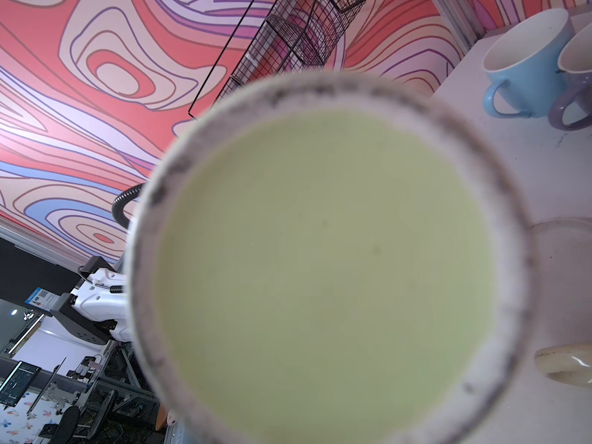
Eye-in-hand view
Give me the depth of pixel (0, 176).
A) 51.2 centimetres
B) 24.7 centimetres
A

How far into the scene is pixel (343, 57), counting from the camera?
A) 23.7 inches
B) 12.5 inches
A

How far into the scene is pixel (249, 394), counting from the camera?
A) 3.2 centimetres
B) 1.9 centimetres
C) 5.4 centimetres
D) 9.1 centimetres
D

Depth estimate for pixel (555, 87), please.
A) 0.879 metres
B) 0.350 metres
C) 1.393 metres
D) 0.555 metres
B

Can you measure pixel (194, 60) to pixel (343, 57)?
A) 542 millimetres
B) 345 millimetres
B

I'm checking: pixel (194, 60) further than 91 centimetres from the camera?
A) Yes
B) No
B

